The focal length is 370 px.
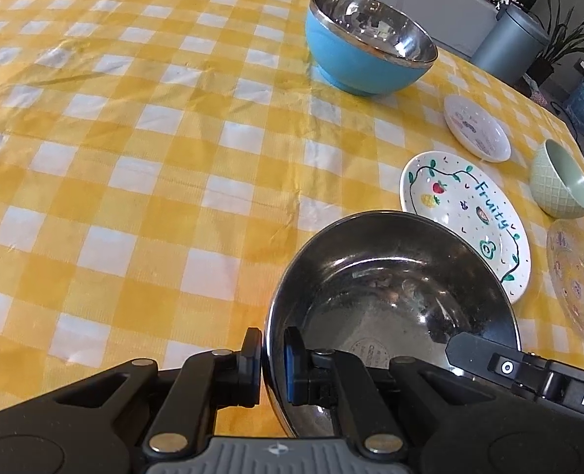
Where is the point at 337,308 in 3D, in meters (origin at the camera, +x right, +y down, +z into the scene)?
(0.022, 0.034, 0.174)

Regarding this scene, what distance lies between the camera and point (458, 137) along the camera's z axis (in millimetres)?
342

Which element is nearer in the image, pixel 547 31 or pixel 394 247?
pixel 394 247

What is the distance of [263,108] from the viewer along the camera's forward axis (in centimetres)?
28.2

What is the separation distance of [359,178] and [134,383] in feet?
0.755

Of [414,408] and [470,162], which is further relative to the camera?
[470,162]

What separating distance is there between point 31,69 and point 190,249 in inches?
9.15

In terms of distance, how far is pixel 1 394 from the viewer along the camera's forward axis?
132 mm

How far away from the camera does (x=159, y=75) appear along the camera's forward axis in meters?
0.270

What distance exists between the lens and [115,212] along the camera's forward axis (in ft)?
0.667

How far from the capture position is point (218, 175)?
237 millimetres

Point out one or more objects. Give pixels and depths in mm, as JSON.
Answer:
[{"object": "yellow-and-white checked cloth", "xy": [79, 167], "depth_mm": 209}, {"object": "steel-lined orange bowl", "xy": [373, 294], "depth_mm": 181}, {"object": "green bowl", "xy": [560, 181], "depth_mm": 300}, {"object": "blue steel-lined bowl", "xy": [353, 64], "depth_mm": 276}, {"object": "grey bin", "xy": [508, 39], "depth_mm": 1231}, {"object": "small white plate", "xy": [477, 128], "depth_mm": 376}]

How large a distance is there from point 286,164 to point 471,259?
144 millimetres

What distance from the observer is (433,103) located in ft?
1.219

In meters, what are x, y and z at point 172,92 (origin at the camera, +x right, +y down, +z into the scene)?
(-0.094, -0.115, 0.263)

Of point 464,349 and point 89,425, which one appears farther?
point 464,349

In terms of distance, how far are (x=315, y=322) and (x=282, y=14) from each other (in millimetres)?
367

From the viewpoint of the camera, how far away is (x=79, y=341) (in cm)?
16.2
